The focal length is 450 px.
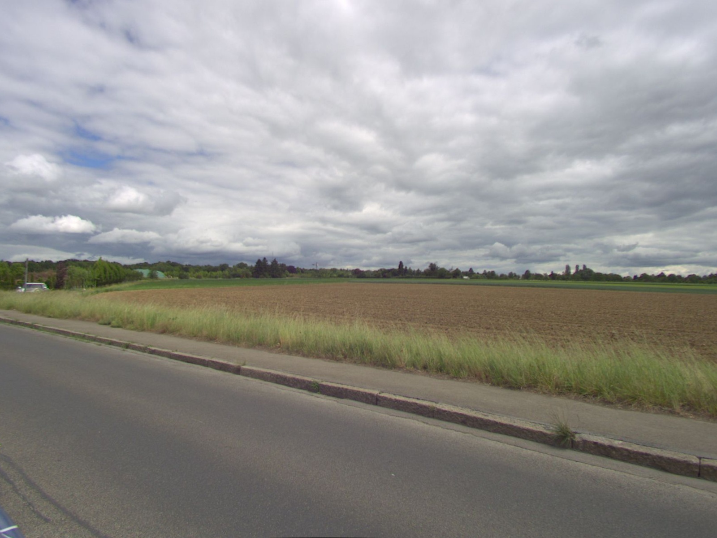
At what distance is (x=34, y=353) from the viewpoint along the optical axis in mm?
9133

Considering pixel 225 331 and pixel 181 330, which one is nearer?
pixel 225 331

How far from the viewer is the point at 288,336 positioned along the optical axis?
31.7 feet

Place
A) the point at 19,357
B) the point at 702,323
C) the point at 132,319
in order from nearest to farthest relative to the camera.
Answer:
the point at 19,357 < the point at 132,319 < the point at 702,323

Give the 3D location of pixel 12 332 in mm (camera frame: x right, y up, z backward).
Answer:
(-10810, -1928, -13228)

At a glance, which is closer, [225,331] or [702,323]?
[225,331]

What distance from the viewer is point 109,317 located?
48.6 ft

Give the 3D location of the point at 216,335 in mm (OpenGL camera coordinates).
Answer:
(-3516, -1582, -10809)

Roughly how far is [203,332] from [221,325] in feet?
1.59

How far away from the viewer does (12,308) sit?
2190 cm

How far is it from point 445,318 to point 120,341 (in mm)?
24179

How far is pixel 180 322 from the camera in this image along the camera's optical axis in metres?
12.5

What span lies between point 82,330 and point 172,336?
3.26 metres

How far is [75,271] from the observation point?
2487 inches

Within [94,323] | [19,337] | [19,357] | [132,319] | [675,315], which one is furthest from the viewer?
[675,315]

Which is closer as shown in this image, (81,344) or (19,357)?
(19,357)

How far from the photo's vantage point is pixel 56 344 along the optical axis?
410 inches

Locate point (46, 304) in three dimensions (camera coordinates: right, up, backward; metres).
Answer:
(-14.09, -1.55, -19.27)

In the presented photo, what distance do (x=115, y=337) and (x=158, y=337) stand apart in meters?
1.04

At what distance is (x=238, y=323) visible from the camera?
36.6ft

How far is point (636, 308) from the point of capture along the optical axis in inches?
1803

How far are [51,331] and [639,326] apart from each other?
1204 inches

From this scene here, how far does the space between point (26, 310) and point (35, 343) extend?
1148 cm
